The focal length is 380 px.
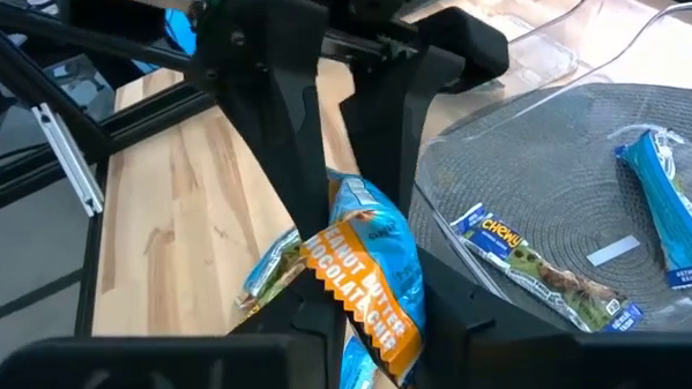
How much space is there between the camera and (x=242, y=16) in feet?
0.38

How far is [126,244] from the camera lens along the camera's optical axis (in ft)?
1.42

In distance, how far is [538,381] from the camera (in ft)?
0.14

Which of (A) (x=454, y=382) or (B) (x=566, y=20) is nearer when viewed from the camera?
(A) (x=454, y=382)

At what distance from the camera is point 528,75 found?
1.380 ft

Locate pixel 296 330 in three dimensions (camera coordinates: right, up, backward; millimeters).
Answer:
(-8, -21, -59)

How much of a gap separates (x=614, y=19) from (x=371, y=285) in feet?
1.74

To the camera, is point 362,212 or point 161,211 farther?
point 161,211

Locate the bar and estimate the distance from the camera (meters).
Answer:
(367, 272), 0.071 meters

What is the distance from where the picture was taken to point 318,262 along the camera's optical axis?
0.242 feet

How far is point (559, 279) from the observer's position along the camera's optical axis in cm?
26.3

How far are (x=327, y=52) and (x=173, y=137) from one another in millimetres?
443

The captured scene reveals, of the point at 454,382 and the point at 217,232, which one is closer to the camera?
the point at 454,382

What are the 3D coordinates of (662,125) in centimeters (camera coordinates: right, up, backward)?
(28.4, 6.2, -33.8)

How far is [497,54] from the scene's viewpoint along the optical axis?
0.602ft

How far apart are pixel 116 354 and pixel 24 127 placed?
334.0 cm

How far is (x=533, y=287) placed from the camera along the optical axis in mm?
274

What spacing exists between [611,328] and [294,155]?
24.5 centimetres
